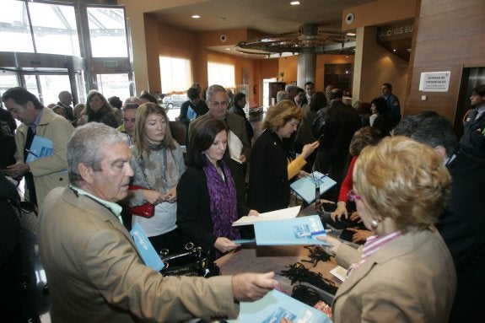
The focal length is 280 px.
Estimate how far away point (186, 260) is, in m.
1.472
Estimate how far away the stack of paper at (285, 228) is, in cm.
140.4
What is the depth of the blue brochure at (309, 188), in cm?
230.9
